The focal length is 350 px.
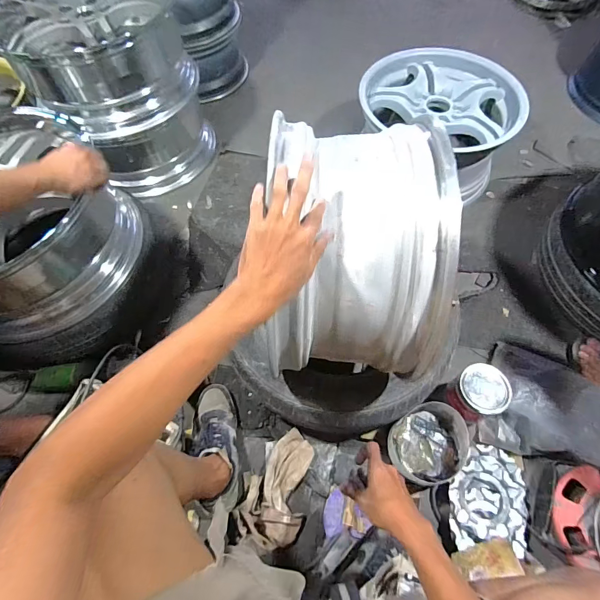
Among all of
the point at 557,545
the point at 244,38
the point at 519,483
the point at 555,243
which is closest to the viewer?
the point at 557,545

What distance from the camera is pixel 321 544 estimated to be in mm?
723

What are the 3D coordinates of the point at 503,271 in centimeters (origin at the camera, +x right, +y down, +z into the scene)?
(58.0, -8.1, 101.0)

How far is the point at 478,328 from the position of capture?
927 mm

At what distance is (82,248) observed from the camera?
75.2 centimetres

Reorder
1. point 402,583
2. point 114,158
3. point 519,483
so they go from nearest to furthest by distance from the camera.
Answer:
point 402,583 < point 519,483 < point 114,158

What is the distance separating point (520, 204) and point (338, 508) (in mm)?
998

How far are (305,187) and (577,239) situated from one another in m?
0.818

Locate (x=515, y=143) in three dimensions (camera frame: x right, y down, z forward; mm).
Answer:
(744, -539, 1224)

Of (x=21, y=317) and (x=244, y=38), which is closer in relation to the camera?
(x=21, y=317)

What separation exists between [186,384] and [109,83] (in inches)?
39.19

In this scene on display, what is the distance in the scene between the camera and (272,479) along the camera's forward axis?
757 mm

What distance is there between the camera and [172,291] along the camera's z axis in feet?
3.332

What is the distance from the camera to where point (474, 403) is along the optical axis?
726 mm

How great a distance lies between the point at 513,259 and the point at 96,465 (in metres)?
1.084

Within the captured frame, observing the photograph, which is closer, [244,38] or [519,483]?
[519,483]

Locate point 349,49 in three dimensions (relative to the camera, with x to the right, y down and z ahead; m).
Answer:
(0.240, -1.216, 1.720)

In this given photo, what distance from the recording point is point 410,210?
463 mm

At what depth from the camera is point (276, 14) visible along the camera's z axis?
71.68 inches

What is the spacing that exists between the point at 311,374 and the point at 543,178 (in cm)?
103.0

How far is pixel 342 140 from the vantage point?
0.541 meters

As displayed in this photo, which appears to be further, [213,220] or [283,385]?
[213,220]

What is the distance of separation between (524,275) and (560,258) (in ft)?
0.343
